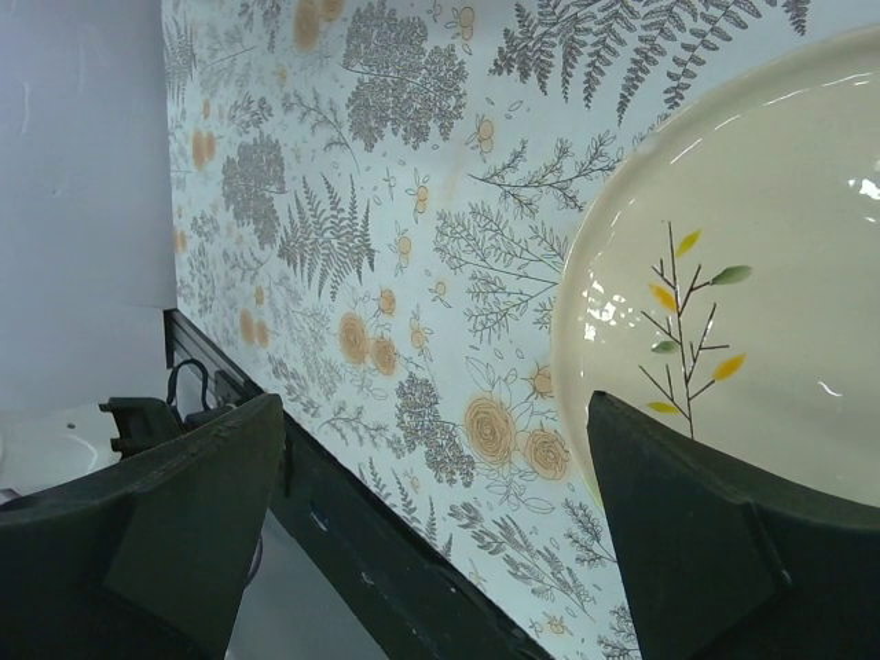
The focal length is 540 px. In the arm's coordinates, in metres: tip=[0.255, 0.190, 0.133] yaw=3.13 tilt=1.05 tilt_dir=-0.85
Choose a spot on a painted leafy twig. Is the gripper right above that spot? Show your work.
Painted leafy twig: at (670, 292)
Spot straight below the gripper: (646, 353)
Gap right in the image ~ 0.009 m
Gap up in the image ~ 0.026 m
Image right, in the arm's axes = (cos(yaw), sin(yaw)) = (cos(3.13), sin(3.13)) = (-1.000, 0.012)
Image up, in the arm's axes = (-sin(yaw), cos(yaw)) = (-0.012, -1.000)
Move = gap right * image right + gap up * image up = 0.009 * (-1.000, 0.012) + 0.026 * (-0.012, -1.000) = (-0.009, -0.026) m
New position = tip + move = (0.255, 0.190) + (-0.009, -0.026) = (0.246, 0.164) m
Distance to move = sqrt((-0.009)**2 + (-0.026)**2) = 0.028 m
Lined up (within 0.02 m)? 0.028 >= 0.02, so no
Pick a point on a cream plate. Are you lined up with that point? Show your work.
Cream plate: at (719, 296)
Spot straight below the gripper: (646, 353)
Gap right in the image ~ 0.028 m
Gap up in the image ~ 0.025 m
Image right, in the arm's axes = (cos(yaw), sin(yaw)) = (cos(3.13), sin(3.13)) = (-1.000, 0.012)
Image up, in the arm's axes = (-sin(yaw), cos(yaw)) = (-0.012, -1.000)
Move = gap right * image right + gap up * image up = 0.028 * (-1.000, 0.012) + 0.025 * (-0.012, -1.000) = (-0.028, -0.025) m
New position = tip + move = (0.255, 0.190) + (-0.028, -0.025) = (0.227, 0.165) m
Distance to move = sqrt((-0.028)**2 + (-0.025)**2) = 0.038 m
Lined up (within 0.02 m)? 0.038 >= 0.02, so no
